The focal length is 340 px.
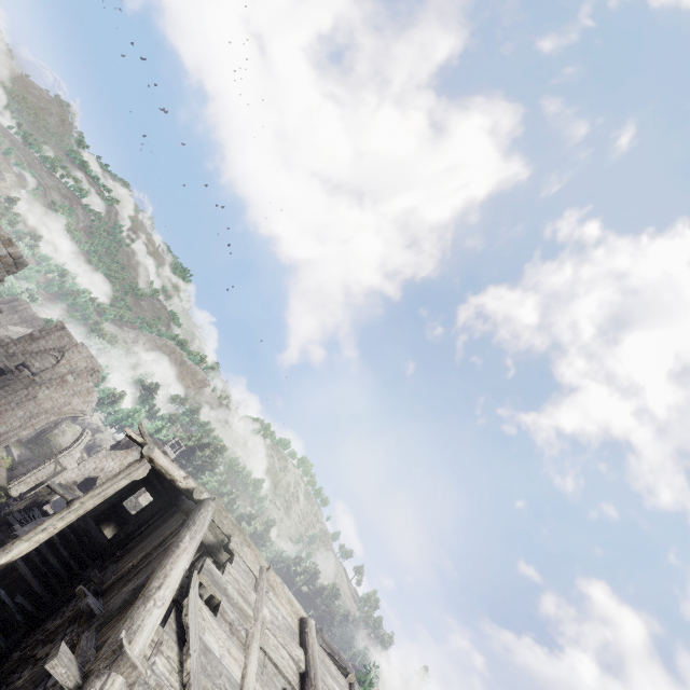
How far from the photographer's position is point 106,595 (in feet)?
26.4

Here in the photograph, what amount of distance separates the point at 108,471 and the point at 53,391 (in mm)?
9221

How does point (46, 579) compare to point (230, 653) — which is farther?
point (46, 579)

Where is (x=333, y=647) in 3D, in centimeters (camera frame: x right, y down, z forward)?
(-88, 2350, 2681)

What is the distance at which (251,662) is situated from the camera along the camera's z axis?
23.4 feet

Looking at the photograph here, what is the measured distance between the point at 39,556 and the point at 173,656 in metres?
9.21

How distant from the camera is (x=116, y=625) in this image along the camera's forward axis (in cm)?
602

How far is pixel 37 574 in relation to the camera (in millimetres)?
11078

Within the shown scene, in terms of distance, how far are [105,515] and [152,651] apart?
11144 millimetres

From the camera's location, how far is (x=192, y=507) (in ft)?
33.9

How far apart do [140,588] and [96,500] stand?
10.5ft

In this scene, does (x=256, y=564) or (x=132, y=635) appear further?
(x=256, y=564)

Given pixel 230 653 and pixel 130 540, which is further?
pixel 130 540

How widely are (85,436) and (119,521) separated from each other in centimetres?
2476

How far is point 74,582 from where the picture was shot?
10734 mm

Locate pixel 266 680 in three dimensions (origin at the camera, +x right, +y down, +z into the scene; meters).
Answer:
(-1.67, 7.18, 7.37)

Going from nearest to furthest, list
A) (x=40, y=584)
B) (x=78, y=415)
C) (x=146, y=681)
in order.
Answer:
(x=146, y=681)
(x=40, y=584)
(x=78, y=415)

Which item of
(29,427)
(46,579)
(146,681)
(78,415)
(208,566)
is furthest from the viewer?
(78,415)

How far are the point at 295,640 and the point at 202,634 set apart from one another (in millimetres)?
4004

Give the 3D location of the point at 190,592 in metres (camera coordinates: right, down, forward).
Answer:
(-2.97, 4.75, 6.63)

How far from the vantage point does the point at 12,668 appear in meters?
7.14

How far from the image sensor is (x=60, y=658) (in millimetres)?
4410

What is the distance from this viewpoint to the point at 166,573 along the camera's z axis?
6730 millimetres
